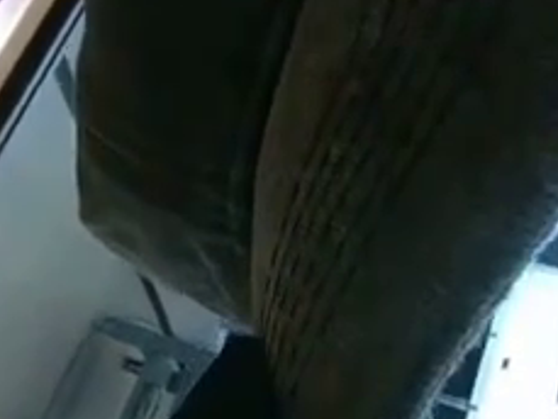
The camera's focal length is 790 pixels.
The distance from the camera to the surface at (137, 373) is 333.7 cm.
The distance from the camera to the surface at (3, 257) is 233.3 cm.
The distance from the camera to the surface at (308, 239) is 8.7 cm.
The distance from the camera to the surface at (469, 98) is 7.6 cm.
